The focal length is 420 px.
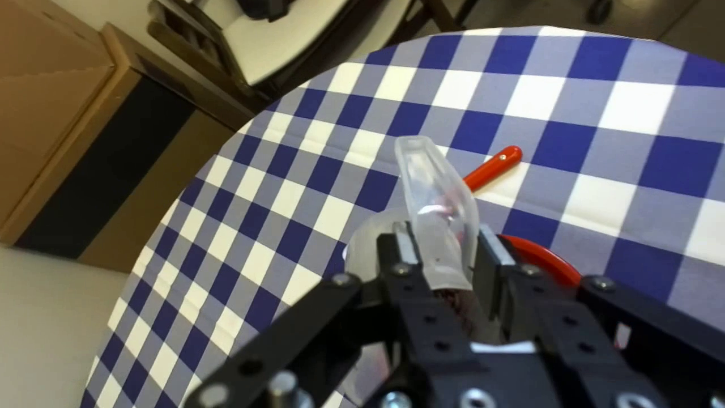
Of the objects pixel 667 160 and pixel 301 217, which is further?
pixel 301 217

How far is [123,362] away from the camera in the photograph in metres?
0.62

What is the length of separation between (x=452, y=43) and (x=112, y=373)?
67.1 cm

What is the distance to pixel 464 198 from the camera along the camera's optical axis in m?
0.18

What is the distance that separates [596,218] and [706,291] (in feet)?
0.28

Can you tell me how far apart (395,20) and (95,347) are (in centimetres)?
106.8

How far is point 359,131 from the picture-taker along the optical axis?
516 millimetres

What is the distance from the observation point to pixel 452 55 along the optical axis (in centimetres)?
47.3

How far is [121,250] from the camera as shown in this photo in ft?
3.94

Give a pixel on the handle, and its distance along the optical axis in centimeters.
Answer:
(439, 221), 17.5 centimeters

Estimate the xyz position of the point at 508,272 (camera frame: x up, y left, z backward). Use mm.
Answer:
(-21, -46, -130)

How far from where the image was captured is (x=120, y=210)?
1.12 metres

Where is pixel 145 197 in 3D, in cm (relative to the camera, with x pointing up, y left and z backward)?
(2.0, 59.3, -114.0)

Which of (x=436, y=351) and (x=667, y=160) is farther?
(x=667, y=160)

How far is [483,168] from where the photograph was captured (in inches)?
15.58

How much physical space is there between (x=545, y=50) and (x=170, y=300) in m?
0.58

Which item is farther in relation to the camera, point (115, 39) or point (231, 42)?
point (231, 42)

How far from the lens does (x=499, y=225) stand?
1.241 feet

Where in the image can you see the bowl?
[546,259]
